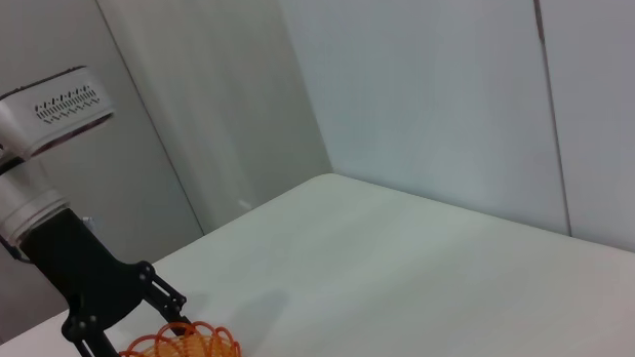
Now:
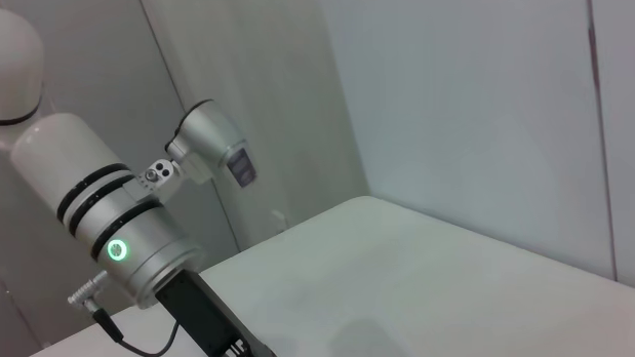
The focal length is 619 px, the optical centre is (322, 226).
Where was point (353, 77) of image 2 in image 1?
[309, 53]
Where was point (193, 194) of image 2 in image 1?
[156, 186]
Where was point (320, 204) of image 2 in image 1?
[285, 189]
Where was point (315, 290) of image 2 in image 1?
[279, 265]
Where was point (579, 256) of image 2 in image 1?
[533, 217]
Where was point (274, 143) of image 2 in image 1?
[236, 129]
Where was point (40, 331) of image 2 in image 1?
[5, 332]
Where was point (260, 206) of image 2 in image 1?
[225, 195]
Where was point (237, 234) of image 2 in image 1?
[203, 225]
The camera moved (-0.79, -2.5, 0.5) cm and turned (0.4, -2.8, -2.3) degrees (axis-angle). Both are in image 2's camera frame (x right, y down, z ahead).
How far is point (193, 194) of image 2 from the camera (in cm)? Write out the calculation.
In image 1: (156, 186)
Lens distortion: small
With the camera's turn undone = (156, 186) rotated by (-0.4, 2.8, 2.3) degrees = (190, 185)
Disparity in y = 185 − 194 = -9 px, too small to triangulate
Depth by eye ≈ 176.5 cm
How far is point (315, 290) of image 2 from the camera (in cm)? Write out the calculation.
In image 1: (279, 265)
Lens distortion: small
With the camera's turn undone = (279, 265) rotated by (-0.4, 2.8, 2.3) degrees = (308, 268)
Disparity in y = 268 − 290 = -22 px
Pixels from centre = 268 − 226 = 42 px
Depth = (focal length × move down − pixels from centre × move ahead) ÷ disparity = (619 × (-2.5) − 42 × 0.5) ÷ (-22) = (-1547.5 − 21) ÷ (-22) = -1568.5 ÷ (-22) = 71.3 cm
